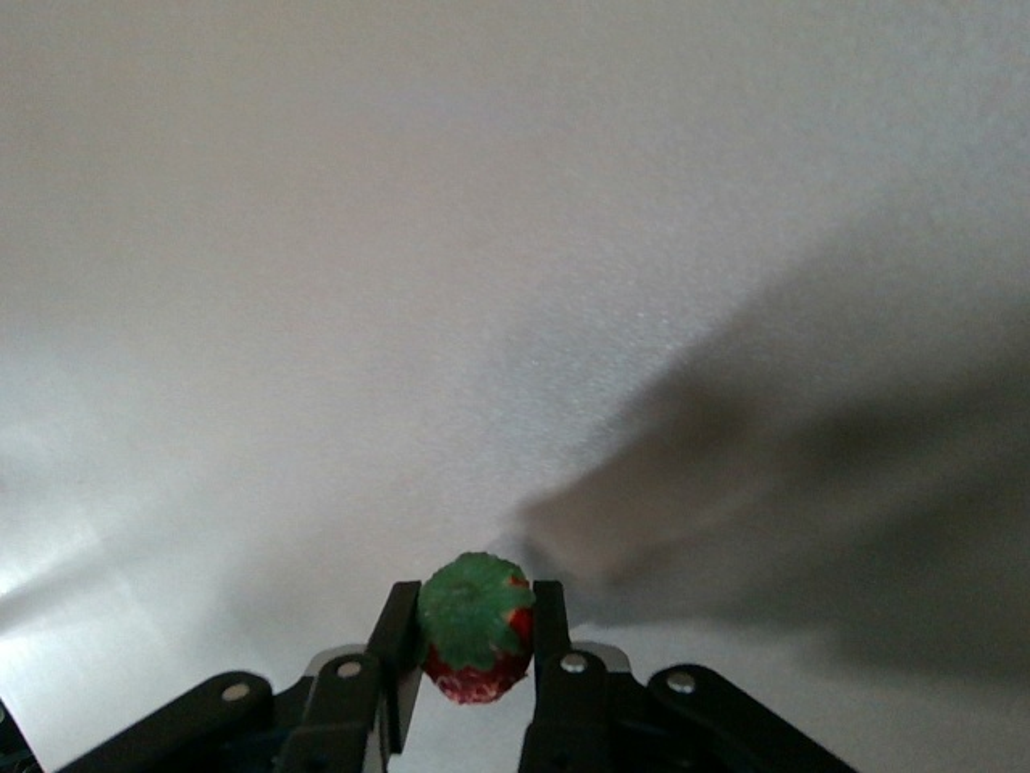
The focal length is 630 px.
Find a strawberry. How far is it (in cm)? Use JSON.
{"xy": [472, 622], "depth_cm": 13.0}
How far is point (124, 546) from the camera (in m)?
0.351
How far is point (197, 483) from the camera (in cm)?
27.2
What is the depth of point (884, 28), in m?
0.090
